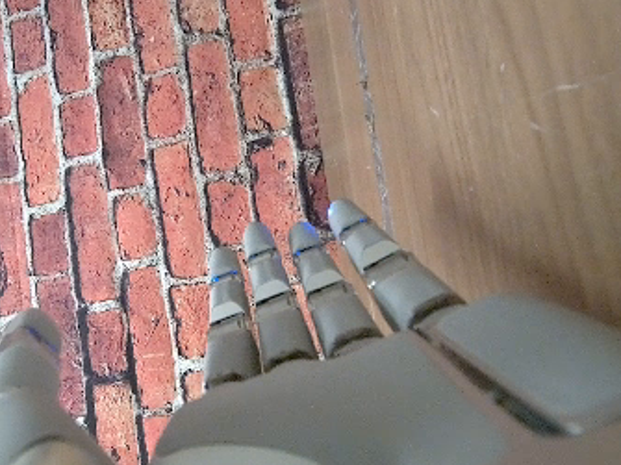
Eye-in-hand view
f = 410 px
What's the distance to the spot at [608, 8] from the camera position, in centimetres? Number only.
11.0

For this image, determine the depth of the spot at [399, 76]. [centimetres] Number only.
24.5

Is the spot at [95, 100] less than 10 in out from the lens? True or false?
False.

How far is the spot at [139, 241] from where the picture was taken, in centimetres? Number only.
55.1

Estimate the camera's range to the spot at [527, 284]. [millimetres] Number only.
154

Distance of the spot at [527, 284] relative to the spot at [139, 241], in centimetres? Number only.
50.4

